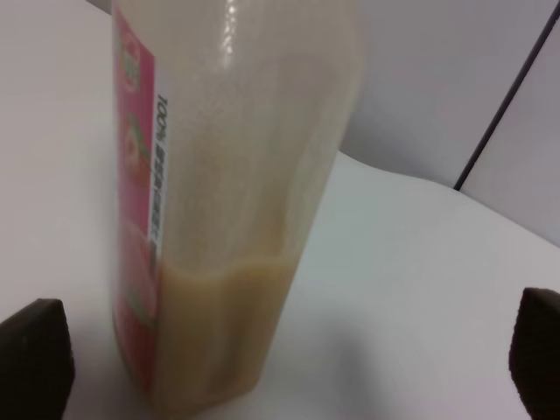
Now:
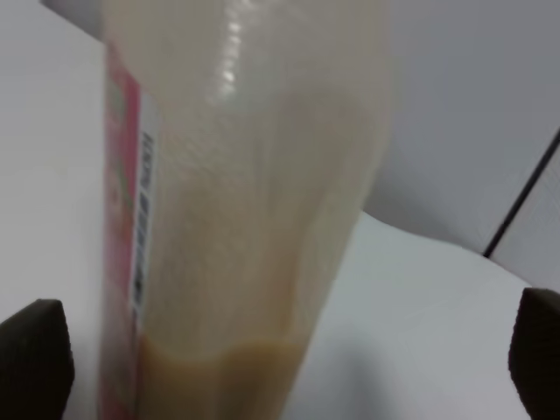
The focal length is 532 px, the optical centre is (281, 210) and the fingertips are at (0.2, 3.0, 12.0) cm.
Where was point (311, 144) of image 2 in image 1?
[295, 96]
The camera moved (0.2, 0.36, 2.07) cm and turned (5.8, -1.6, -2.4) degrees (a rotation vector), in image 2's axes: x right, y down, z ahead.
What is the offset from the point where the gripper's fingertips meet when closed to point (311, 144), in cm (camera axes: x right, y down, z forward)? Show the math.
Match in image 1: (295, 96)
Lens distortion: small
With the camera's turn undone = (295, 96) rotated by (-5.8, 1.6, 2.4) degrees = (313, 152)
Parallax in y = 152 - 144 = 8 px, too small to triangulate
Estimated depth ≈ 30.3 cm
Right of the camera = (x - centre x) × depth / focal length = (311 - 281) × 30.3 / 532 = 1.7 cm
Down from the camera = (y - centre y) × depth / focal length = (144 - 210) × 30.3 / 532 = -3.8 cm
From the fingertips = (right, down, depth) - fingertips = (1.7, -3.8, 30.3) - (0.2, 3.0, 12.0) = (1.5, -6.8, 18.3) cm
Between the fingers? no
